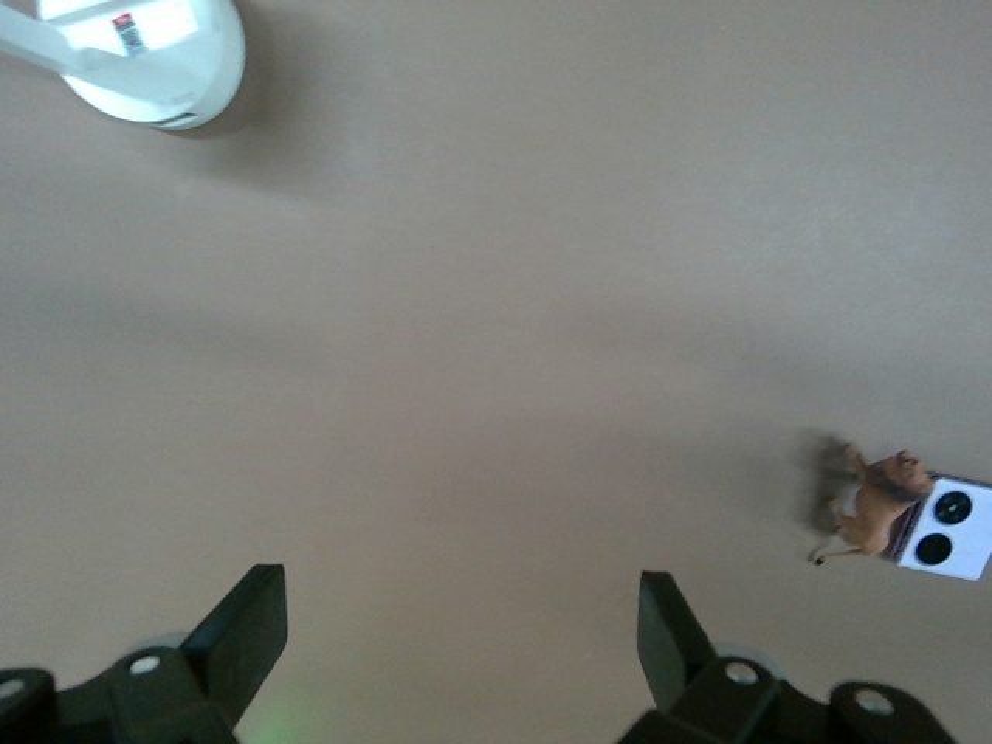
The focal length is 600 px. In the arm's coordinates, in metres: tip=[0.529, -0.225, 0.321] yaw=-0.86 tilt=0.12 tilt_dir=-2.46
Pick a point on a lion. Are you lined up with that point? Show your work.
Lion: pixel (882, 502)
Where the gripper would land: (489, 373)
Gap right in the image ≈ 0.298 m
Gap up in the image ≈ -0.097 m
Image right, in the arm's axes = (cos(yaw), sin(yaw)) = (cos(-0.86), sin(-0.86)) = (0.652, -0.758)
Image up, in the arm's axes = (-sin(yaw), cos(yaw)) = (0.758, 0.652)
Move = gap right * image right + gap up * image up = 0.298 * (0.652, -0.758) + (-0.097) * (0.758, 0.652) = (0.121, -0.289) m
Goal = tip + move = (0.529, -0.225) + (0.121, -0.289) = (0.650, -0.514) m
Distance to move = sqrt(0.121^2 + (-0.289)^2) = 0.313 m
Lined up (within 0.02 m)? 0.313 >= 0.02, so no
